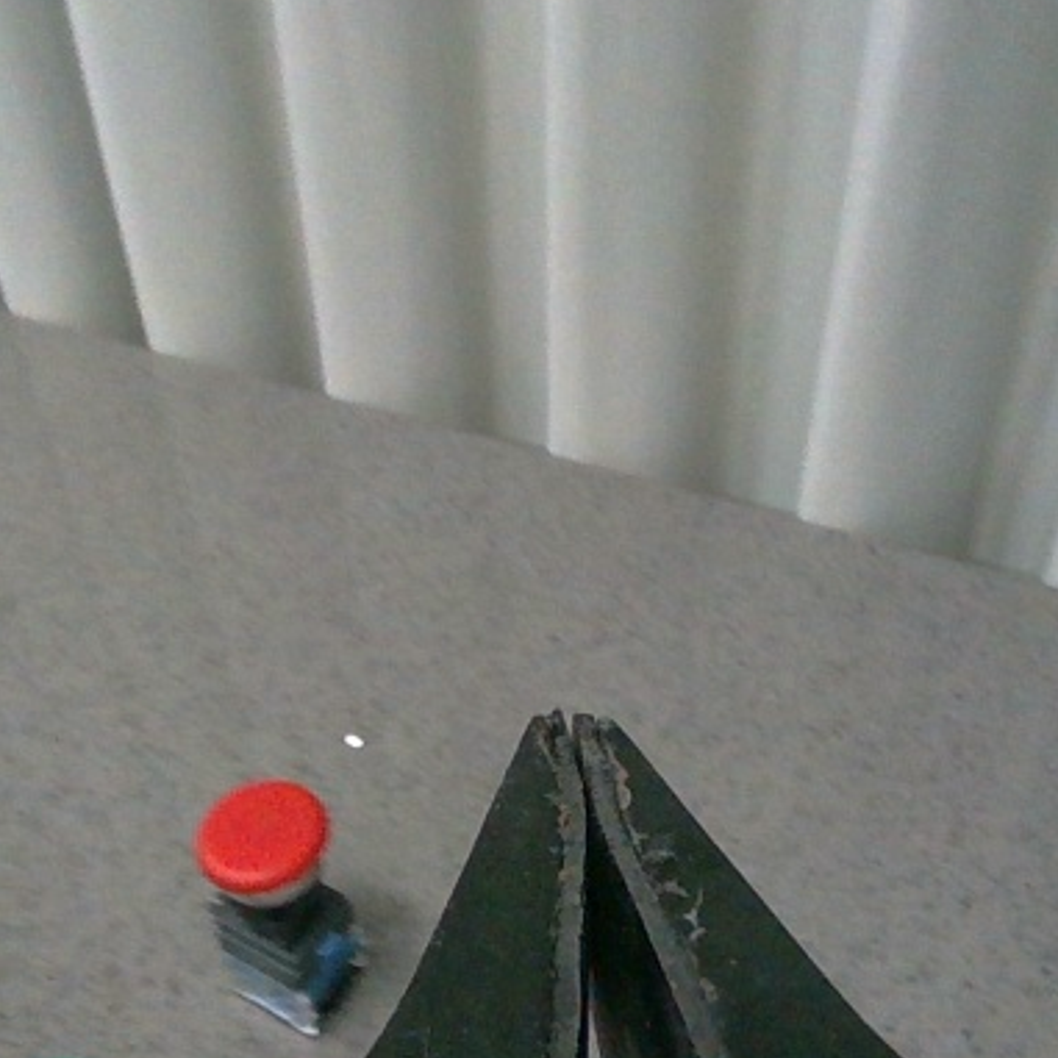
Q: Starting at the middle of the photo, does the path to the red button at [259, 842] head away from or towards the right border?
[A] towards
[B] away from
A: [B] away from
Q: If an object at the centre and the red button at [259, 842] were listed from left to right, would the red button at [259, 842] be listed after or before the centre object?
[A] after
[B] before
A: [B] before
